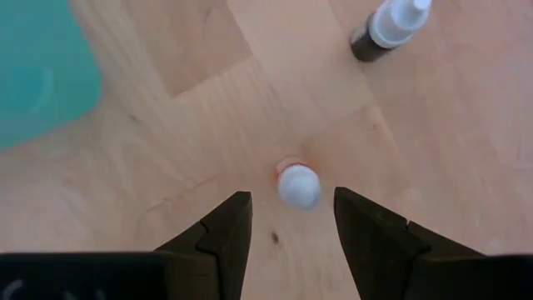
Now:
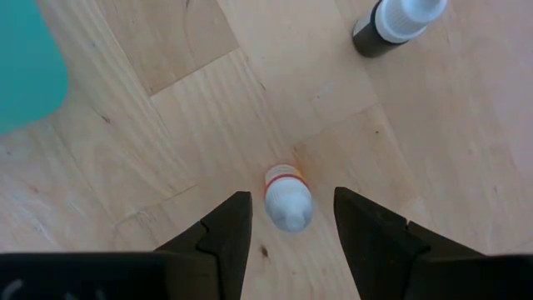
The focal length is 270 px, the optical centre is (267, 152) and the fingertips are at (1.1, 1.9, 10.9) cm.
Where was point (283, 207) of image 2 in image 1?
[294, 194]
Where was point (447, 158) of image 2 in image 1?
[438, 152]
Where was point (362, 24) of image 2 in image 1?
[358, 33]
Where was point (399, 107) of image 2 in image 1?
[393, 105]
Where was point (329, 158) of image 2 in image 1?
[332, 151]
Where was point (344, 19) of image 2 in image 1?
[342, 29]
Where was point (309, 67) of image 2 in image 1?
[313, 72]
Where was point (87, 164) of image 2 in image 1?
[116, 159]
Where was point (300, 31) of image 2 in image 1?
[304, 40]
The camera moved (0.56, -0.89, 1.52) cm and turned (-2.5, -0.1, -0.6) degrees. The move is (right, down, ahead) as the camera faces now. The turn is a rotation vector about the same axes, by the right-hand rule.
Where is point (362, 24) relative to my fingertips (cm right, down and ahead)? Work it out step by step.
Match in image 1: (358, 33)
Lens distortion: small
Corrected for the turn = (358, 33) rotated by (2.5, 0.1, 0.6) degrees = (362, 20)
Shift in y = 20 - 24 = -4 px, too small to triangulate
Estimated depth: about 11.1 cm
Right of the camera = (x - centre x) * depth / focal length = (362 - 267) * 11.1 / 270 = 3.9 cm
Down from the camera = (y - centre y) * depth / focal length = (24 - 152) * 11.1 / 270 = -5.3 cm
From the fingertips = (right, down, depth) - fingertips = (3.9, -5.3, 11.1) - (1.1, 1.9, 10.9) = (2.8, -7.2, 0.2) cm
Between the fingers? no
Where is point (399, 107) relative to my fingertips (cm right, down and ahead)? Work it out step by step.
Match in image 1: (393, 105)
Lens distortion: small
Corrected for the turn = (393, 105) rotated by (2.5, 0.1, 0.6) degrees = (395, 94)
Shift in y = 94 - 107 = -13 px
Pixels from centre = 94 - 152 = -58 px
Depth = (focal length * move down - pixels from centre * move ahead) / shift = (270 * (-0.89) - (-58) * 1.52) / (-13) = (-240.3 - (-88.16)) / (-13) = -152.14 / (-13) = 11.7 cm
Right of the camera = (x - centre x) * depth / focal length = (399 - 267) * 11.7 / 270 = 5.7 cm
Down from the camera = (y - centre y) * depth / focal length = (107 - 152) * 11.7 / 270 = -1.9 cm
From the fingertips = (right, down, depth) - fingertips = (5.7, -1.9, 11.7) - (1.1, 1.9, 10.9) = (4.6, -3.8, 0.8) cm
Between the fingers? no
